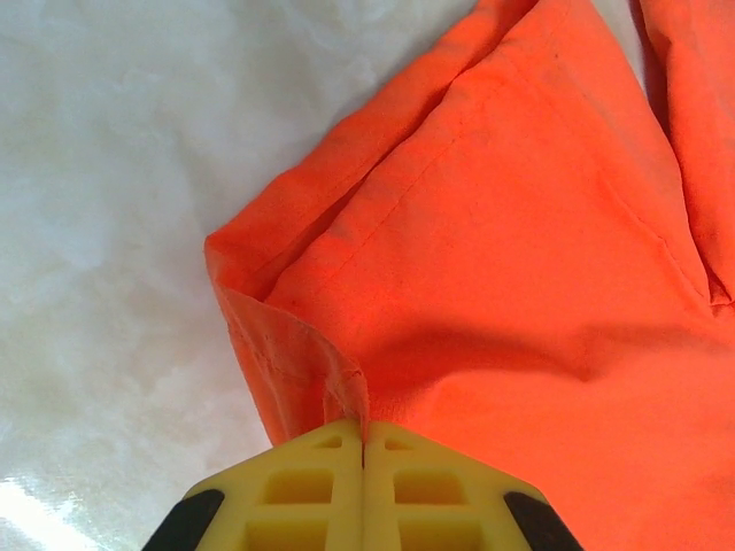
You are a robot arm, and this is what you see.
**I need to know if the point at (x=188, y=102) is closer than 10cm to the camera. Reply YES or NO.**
NO.

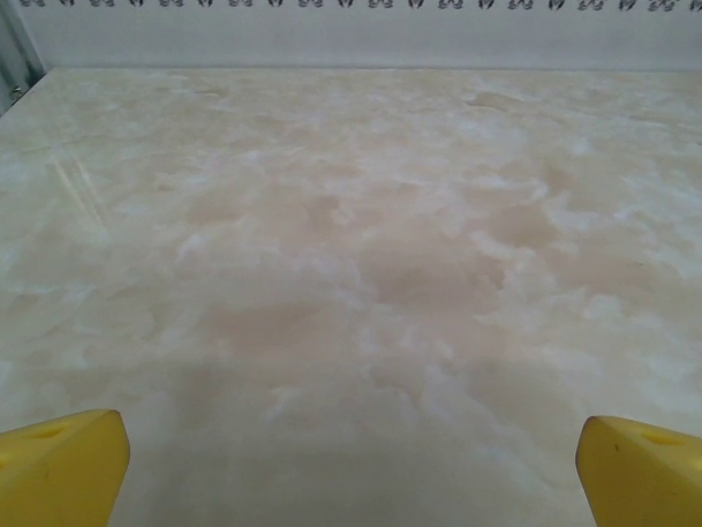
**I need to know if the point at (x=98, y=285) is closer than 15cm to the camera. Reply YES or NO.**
NO.

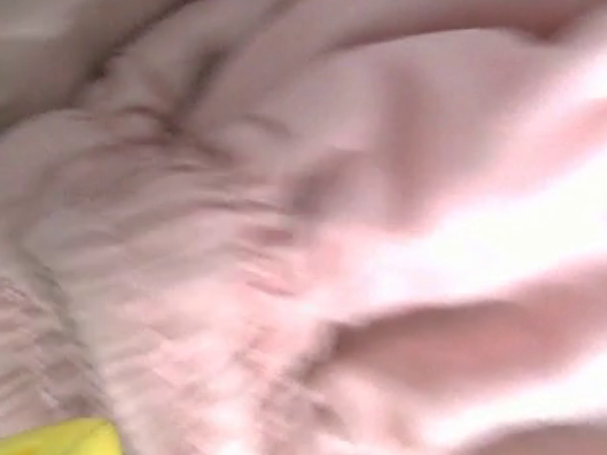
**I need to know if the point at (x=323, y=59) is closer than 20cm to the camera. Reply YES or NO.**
YES.

